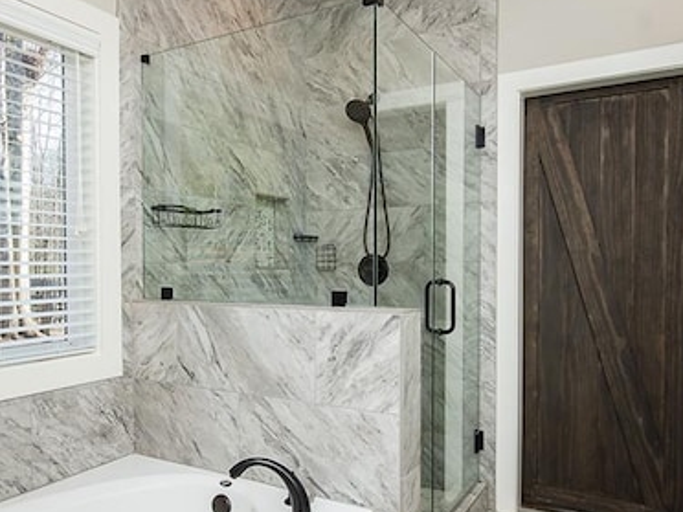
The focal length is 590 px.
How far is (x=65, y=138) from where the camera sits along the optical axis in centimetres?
214

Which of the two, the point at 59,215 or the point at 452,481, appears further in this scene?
the point at 452,481

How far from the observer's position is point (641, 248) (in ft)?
9.43

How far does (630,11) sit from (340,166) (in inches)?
59.1

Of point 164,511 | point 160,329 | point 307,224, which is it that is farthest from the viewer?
point 307,224

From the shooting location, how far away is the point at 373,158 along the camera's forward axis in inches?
99.2

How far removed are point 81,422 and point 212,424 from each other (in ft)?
1.53

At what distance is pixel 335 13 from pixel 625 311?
193 cm

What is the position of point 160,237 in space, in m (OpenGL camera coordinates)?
(-0.75, 0.07, -2.40)

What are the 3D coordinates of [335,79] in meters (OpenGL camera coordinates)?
(-0.03, 0.76, -2.63)

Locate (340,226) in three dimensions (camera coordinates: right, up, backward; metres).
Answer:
(-0.01, 0.12, -2.61)

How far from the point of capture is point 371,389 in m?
1.76

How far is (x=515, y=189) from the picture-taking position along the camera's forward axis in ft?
9.93

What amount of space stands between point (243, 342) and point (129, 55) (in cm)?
123

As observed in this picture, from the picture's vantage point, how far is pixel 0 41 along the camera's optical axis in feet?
6.27

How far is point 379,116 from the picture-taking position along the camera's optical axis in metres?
2.44

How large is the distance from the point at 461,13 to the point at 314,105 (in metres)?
0.99

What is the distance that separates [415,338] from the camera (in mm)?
1873

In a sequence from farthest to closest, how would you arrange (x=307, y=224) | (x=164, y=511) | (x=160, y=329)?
(x=307, y=224) → (x=160, y=329) → (x=164, y=511)

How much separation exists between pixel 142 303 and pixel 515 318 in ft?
5.98

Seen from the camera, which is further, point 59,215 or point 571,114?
point 571,114

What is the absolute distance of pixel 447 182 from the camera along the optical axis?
2732mm

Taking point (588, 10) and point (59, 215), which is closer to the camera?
point (59, 215)
